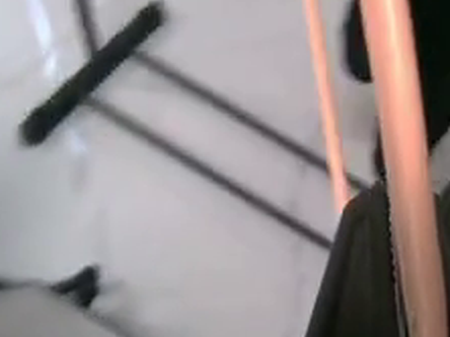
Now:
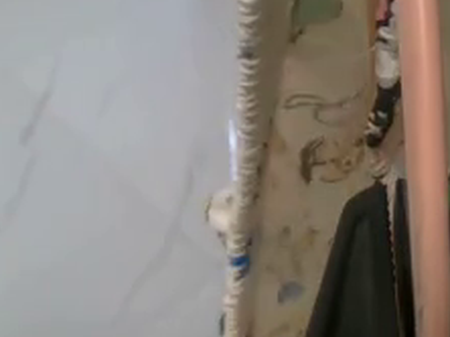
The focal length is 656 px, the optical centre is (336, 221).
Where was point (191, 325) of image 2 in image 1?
out of view
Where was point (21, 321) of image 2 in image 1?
out of view
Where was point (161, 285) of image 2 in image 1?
out of view
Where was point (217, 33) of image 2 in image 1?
out of view
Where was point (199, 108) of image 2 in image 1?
out of view
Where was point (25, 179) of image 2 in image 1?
out of view
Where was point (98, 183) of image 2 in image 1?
out of view
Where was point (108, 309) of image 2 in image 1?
out of view
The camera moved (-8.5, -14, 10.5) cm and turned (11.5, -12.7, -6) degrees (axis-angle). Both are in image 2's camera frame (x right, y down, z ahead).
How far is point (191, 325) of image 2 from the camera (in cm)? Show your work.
Match in image 1: out of view, so can't triangulate
Estimated depth ≈ 121.2 cm
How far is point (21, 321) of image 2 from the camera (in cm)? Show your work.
Match in image 1: out of view, so can't triangulate
Estimated depth ≈ 119.3 cm
